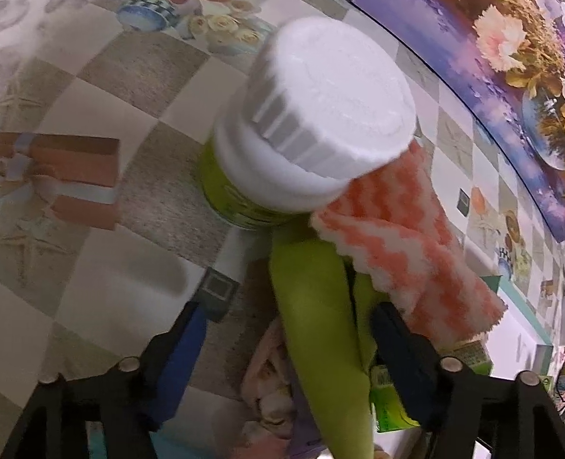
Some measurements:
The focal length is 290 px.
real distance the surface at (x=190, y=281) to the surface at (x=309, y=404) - 84 millimeters
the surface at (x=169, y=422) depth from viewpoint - 124 millimeters
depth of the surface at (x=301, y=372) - 117 millimeters
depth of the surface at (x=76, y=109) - 128 millimeters
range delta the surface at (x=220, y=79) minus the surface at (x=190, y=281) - 24 millimeters
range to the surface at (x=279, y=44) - 63 millimeters
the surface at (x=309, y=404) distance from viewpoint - 115 millimeters
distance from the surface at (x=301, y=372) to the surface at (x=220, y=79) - 174 millimeters
